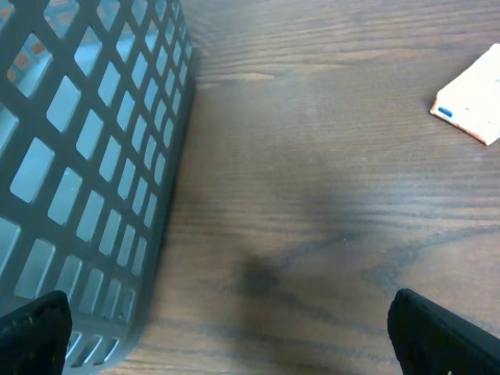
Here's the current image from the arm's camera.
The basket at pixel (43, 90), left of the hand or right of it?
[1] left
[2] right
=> [1]
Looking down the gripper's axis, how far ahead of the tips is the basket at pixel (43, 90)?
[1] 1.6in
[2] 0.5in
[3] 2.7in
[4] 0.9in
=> [3]
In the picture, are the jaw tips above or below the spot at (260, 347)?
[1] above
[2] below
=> [1]
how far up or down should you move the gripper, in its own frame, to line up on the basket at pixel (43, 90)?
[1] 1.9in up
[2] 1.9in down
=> [1]
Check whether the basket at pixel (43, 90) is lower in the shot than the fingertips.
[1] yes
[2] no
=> [2]
